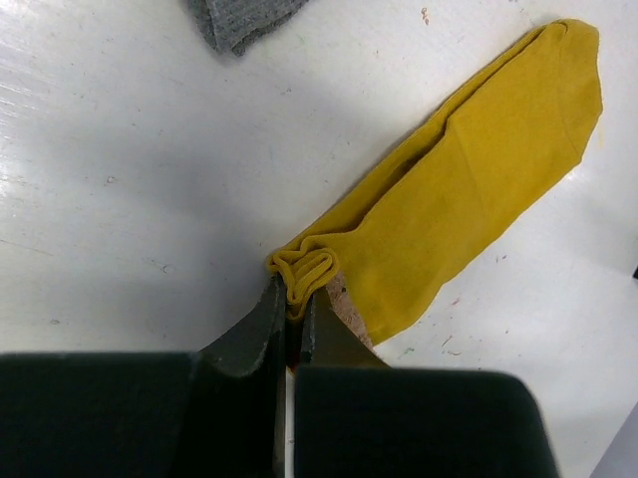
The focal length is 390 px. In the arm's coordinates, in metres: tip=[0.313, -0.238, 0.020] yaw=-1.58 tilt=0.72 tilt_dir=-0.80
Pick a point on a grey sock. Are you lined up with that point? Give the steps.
Grey sock: pixel (231, 25)
Spot straight below the gripper: (288, 275)
Error right in the picture ≈ -0.023 m
Error up in the picture ≈ 0.087 m
Picture right, in the arm's axes = (cos(yaw), sin(yaw)) = (cos(-1.58), sin(-1.58)) = (-0.009, -1.000)
Picture up, in the arm's axes = (-sin(yaw), cos(yaw)) = (1.000, -0.009)
Move = error right · picture right + error up · picture up = -0.023 · (-0.009, -1.000) + 0.087 · (1.000, -0.009) = (0.087, 0.022) m
New position = tip + move = (0.313, -0.238) + (0.087, 0.022) = (0.400, -0.216) m
Length of the move = √(0.087² + 0.022²) = 0.090 m
Lined up (within 0.02 m)? 0.090 ≥ 0.02, so no
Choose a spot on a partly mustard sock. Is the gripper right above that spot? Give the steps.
Partly mustard sock: pixel (510, 133)
Spot straight below the gripper: (288, 275)
Error right in the picture ≈ 0.115 m
Error up in the picture ≈ 0.051 m
Picture right, in the arm's axes = (cos(yaw), sin(yaw)) = (cos(-1.58), sin(-1.58)) = (-0.009, -1.000)
Picture up, in the arm's axes = (-sin(yaw), cos(yaw)) = (1.000, -0.009)
Move = error right · picture right + error up · picture up = 0.115 · (-0.009, -1.000) + 0.051 · (1.000, -0.009) = (0.050, -0.115) m
New position = tip + move = (0.313, -0.238) + (0.050, -0.115) = (0.363, -0.353) m
Length of the move = √(0.050² + (-0.115)²) = 0.125 m
Lined up (within 0.02 m)? 0.125 ≥ 0.02, so no
